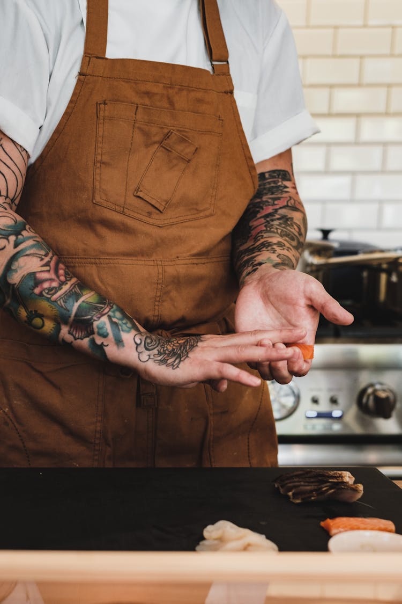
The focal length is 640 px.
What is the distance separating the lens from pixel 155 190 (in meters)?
1.12

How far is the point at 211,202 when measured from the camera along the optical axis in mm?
1183

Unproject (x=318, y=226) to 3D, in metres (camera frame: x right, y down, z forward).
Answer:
(0.42, -0.27, 2.26)

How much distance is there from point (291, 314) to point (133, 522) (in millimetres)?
417

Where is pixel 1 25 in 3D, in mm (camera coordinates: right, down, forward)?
(-328, -454, 1046)

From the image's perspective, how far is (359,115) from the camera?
2.22 m

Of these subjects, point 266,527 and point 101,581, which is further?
point 266,527

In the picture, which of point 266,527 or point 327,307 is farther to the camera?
point 327,307

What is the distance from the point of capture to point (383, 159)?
2240mm

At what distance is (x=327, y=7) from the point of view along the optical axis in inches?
84.0

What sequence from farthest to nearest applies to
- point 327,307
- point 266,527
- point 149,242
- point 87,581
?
point 149,242 > point 327,307 > point 266,527 > point 87,581

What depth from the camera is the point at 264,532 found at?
2.53 ft

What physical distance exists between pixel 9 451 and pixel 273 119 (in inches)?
32.0

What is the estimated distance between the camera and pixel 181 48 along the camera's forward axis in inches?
46.6

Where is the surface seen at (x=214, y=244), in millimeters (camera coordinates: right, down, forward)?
(24, -107, 1185)

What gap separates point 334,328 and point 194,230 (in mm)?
799

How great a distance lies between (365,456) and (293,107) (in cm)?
94

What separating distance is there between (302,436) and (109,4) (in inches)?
44.9

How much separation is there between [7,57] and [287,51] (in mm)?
577

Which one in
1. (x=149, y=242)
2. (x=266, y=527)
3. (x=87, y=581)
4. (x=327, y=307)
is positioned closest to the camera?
(x=87, y=581)

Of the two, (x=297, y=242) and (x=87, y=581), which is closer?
(x=87, y=581)

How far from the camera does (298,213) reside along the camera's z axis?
1303 millimetres

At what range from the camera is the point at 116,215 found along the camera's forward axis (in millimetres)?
1099
